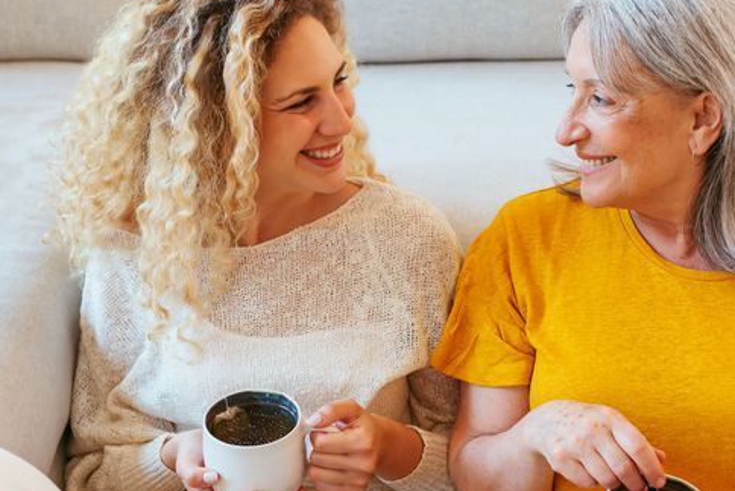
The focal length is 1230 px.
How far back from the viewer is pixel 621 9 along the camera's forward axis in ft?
4.09

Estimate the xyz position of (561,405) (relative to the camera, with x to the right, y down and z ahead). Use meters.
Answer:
(0.20, 0.16, 1.25)

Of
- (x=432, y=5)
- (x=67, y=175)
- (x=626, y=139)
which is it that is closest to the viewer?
(x=626, y=139)

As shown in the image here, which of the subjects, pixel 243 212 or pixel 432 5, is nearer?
pixel 243 212

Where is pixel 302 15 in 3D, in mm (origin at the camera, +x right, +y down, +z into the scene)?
(-73, -262, 1414)

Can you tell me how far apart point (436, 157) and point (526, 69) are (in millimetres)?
479

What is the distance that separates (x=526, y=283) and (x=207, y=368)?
38cm

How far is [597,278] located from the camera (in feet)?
4.42

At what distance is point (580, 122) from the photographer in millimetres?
1275

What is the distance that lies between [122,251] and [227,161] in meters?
0.18

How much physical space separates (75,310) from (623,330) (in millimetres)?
724

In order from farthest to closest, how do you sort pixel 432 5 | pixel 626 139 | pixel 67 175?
pixel 432 5 → pixel 67 175 → pixel 626 139

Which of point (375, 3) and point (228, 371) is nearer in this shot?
point (228, 371)

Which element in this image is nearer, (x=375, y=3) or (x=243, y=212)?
(x=243, y=212)

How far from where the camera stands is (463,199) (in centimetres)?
173

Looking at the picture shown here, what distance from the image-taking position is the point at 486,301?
1400 mm

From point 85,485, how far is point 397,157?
684mm

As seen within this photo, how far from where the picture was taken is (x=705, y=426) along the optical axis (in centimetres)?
128

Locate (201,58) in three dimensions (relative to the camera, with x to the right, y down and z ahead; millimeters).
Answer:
(-182, -206, 1369)

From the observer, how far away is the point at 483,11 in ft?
7.39

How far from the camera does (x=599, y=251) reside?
1358 mm

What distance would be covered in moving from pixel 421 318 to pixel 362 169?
24cm

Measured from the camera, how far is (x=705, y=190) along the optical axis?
1292mm
